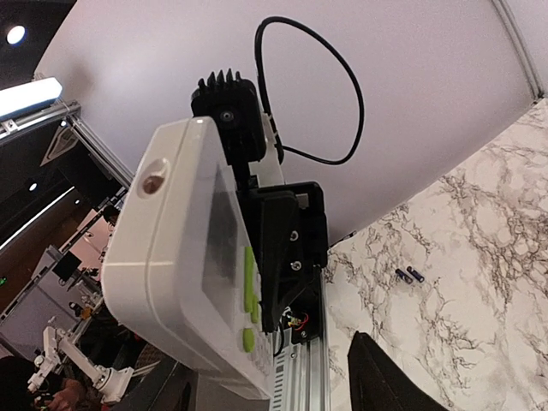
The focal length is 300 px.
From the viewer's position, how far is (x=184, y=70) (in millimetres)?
610

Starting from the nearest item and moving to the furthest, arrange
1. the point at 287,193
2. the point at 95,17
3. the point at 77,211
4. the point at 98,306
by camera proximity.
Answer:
1. the point at 287,193
2. the point at 95,17
3. the point at 98,306
4. the point at 77,211

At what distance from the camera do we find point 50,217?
4.082m

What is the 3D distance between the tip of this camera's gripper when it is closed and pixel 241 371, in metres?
0.023

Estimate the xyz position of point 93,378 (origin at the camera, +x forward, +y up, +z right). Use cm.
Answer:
(76.9, -59.9, -59.5)

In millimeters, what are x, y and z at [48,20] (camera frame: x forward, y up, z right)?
(1821, 1670, -2006)

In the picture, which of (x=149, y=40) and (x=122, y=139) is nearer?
(x=149, y=40)

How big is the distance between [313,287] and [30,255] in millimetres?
4913

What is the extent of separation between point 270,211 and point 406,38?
0.595 m

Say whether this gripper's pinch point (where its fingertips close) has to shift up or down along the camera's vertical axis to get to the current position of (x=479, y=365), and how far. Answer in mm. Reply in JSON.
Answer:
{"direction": "down", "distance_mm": 151}

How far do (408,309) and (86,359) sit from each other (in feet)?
3.238

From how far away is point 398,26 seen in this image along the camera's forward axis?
51.8 cm

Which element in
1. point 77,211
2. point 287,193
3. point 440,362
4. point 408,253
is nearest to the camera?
point 287,193

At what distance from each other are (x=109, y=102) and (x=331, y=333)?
0.742m

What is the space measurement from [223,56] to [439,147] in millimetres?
548

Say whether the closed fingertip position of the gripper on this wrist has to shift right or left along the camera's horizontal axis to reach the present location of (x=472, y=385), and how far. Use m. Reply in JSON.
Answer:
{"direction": "right", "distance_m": 0.247}

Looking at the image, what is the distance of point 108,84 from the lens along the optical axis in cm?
63.6

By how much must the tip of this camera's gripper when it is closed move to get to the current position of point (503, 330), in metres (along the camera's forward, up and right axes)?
(0.177, -0.112, 0.301)

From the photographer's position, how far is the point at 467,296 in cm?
34.9

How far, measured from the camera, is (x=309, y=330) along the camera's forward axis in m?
0.528

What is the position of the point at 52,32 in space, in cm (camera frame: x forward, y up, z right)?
(198.0, 163.4, -206.0)

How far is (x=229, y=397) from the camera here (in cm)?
52.7

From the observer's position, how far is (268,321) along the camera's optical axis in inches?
4.99

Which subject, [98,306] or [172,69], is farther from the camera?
[98,306]

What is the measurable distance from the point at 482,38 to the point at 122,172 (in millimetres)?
977

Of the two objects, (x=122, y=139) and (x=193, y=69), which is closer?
(x=193, y=69)

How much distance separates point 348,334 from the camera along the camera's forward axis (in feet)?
1.536
